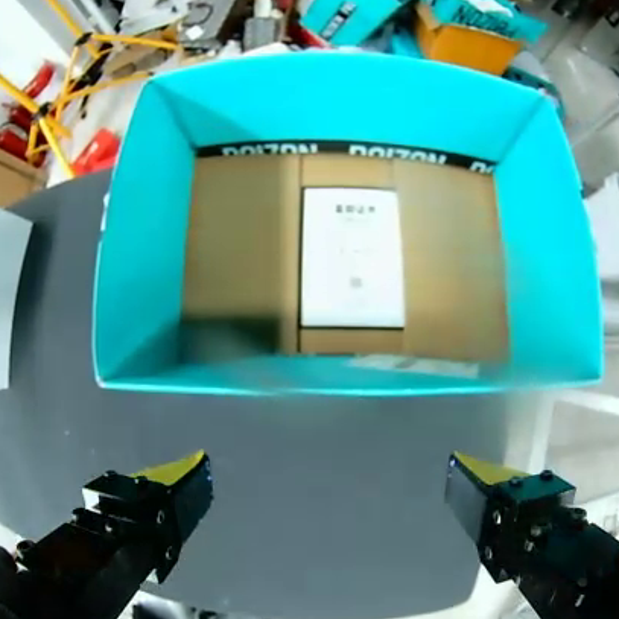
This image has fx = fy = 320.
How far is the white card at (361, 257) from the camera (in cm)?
35.5
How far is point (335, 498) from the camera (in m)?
0.350
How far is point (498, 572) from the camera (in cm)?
6.4
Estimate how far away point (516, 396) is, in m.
0.353
